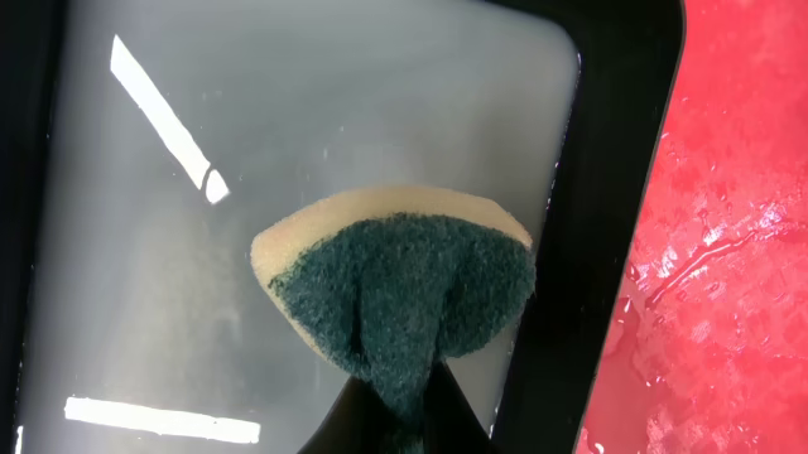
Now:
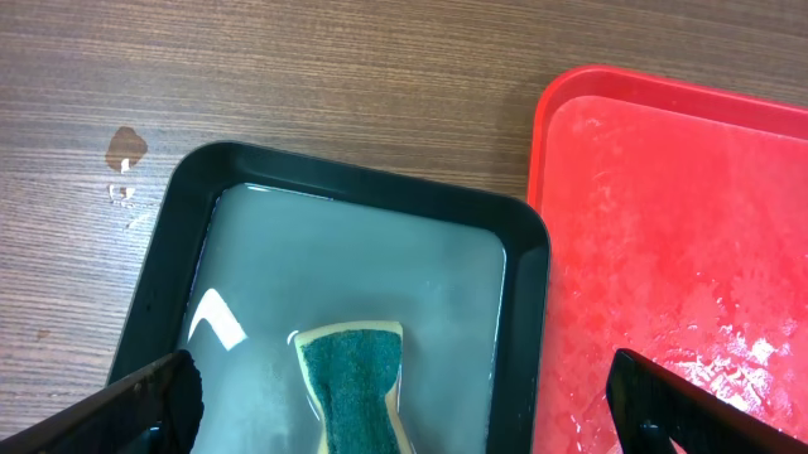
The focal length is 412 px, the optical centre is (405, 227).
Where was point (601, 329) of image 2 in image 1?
[698, 185]
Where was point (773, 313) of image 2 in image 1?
out of view
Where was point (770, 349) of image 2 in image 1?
out of view
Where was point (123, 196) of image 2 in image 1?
out of view
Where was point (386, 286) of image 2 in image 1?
[385, 105]
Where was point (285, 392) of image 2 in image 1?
[231, 263]
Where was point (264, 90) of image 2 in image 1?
out of view
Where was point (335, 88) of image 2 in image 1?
out of view
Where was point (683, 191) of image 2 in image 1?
out of view
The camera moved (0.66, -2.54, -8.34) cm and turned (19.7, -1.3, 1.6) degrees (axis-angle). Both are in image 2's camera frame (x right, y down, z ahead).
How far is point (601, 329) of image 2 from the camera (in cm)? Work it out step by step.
Same point in image 1: (698, 185)
Lens distortion: small
Corrected for the turn = (698, 185) rotated by (-19.7, 1.3, -1.6) degrees = (720, 320)
Shift in x = 720 − 601 = 119 px
Pixels from centre = 720 − 405 = 315 px
Depth = (focal length × move right − pixels from centre × move ahead) / shift = (412 × 0.66 − 315 × (-8.34)) / 119 = (271.92 − (-2627.1)) / 119 = 2899.02 / 119 = 24.4 cm
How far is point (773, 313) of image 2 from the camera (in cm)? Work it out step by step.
Same point in image 1: out of view, so can't triangulate
Estimated depth ≈ 25.7 cm
